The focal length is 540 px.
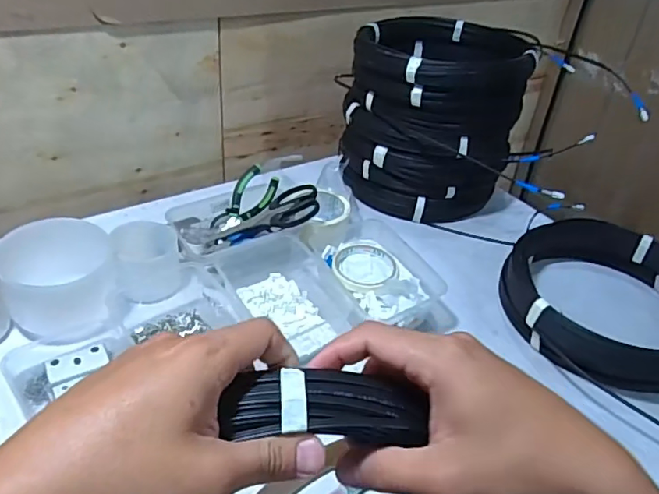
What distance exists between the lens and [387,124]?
0.830m

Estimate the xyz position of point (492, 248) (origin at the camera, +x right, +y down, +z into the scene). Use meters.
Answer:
(0.249, 0.002, 0.823)

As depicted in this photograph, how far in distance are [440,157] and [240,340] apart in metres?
0.619

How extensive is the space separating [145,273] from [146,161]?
347 mm

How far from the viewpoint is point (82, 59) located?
0.826 m

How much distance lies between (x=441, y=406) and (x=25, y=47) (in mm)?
785

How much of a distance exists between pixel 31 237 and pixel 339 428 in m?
0.518

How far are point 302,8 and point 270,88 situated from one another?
0.512 ft

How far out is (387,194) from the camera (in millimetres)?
898

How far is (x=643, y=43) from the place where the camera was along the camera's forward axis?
1239mm

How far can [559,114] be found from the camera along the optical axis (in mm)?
1506

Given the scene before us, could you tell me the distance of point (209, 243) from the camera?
2.536 feet

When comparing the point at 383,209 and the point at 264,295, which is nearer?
the point at 264,295

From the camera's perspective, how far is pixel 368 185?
908 millimetres

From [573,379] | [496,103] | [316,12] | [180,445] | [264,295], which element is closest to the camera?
[180,445]

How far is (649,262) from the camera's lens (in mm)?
784

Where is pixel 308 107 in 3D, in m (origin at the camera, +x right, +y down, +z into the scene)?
(-0.043, -0.287, 1.117)

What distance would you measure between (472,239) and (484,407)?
61.6 centimetres

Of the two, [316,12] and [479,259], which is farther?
[316,12]

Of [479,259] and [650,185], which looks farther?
[650,185]

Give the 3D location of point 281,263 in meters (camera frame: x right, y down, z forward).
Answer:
(-0.065, 0.023, 0.754)

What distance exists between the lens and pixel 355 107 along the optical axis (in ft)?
2.880

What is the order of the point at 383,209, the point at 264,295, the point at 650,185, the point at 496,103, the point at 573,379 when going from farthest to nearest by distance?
the point at 650,185, the point at 383,209, the point at 496,103, the point at 264,295, the point at 573,379
